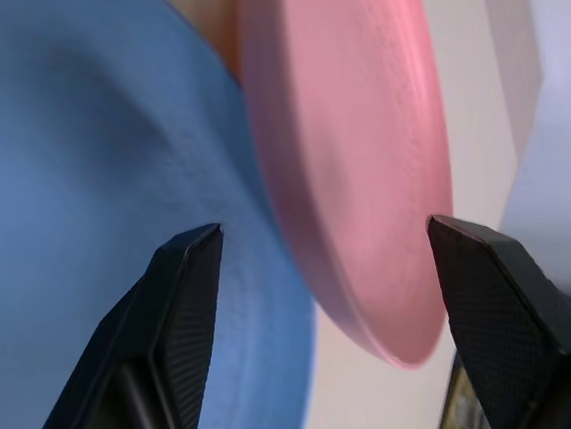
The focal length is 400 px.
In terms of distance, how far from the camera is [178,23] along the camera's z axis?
0.342 ft

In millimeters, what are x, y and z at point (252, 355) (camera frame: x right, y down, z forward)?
(-12, 50, 140)

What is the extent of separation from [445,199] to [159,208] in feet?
0.552

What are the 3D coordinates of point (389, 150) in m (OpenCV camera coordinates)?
(0.056, -0.034, 0.211)

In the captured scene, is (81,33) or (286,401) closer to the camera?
(81,33)

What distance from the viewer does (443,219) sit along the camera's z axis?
0.327ft

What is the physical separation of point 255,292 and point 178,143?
5.8cm

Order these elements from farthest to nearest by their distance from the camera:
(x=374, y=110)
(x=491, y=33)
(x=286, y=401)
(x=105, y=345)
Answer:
(x=491, y=33) > (x=374, y=110) > (x=286, y=401) > (x=105, y=345)

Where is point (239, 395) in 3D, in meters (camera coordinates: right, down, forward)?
(-0.016, 0.063, 0.136)

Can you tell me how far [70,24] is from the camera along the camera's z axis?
0.299 ft

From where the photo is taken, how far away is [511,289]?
67mm

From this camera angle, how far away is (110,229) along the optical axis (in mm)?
111

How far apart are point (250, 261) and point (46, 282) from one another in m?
0.064

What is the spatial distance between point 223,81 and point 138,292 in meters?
0.072

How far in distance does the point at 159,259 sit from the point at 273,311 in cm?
7.5

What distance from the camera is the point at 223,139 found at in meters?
0.128

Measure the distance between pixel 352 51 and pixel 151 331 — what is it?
6.46 inches

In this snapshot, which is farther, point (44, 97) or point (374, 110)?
point (374, 110)

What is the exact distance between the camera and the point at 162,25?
0.336 feet

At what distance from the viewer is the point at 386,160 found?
8.16 inches

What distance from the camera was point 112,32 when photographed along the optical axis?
9.7cm

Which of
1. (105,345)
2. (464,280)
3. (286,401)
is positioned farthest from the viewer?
(286,401)

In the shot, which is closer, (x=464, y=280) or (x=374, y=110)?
(x=464, y=280)
